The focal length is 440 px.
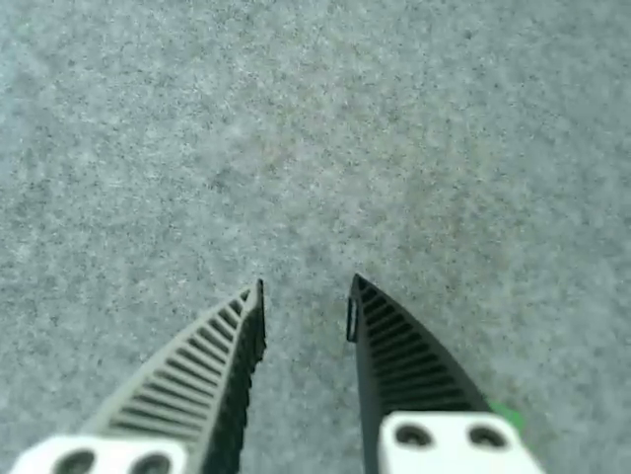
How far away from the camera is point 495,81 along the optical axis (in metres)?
0.228

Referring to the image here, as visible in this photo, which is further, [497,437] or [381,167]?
[381,167]

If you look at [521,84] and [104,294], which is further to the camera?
[521,84]

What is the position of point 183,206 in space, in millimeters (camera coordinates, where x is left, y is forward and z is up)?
(55, 189, 13)

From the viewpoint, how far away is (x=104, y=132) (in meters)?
0.190

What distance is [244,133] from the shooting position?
0.659 feet

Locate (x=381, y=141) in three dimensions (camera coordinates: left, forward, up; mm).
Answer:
(-32, 212, 46)

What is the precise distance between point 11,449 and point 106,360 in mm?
45

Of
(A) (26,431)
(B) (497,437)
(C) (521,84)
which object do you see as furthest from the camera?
(C) (521,84)

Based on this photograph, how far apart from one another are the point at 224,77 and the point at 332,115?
0.172 feet

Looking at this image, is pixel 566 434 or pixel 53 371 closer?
pixel 53 371

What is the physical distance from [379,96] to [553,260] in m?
0.115

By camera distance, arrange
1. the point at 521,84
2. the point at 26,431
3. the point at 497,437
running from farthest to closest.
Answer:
1. the point at 521,84
2. the point at 26,431
3. the point at 497,437

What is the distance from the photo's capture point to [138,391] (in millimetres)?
85

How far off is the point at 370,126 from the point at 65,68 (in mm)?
137

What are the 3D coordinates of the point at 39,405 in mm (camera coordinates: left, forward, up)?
(103, 168, -63)

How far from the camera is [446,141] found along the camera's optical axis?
218 mm

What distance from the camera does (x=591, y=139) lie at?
0.760ft

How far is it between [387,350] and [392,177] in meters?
0.123

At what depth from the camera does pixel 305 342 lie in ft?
0.612

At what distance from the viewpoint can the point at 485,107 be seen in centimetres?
22.5

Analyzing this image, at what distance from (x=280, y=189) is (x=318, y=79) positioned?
0.058 m

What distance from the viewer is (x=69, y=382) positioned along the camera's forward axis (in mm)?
171
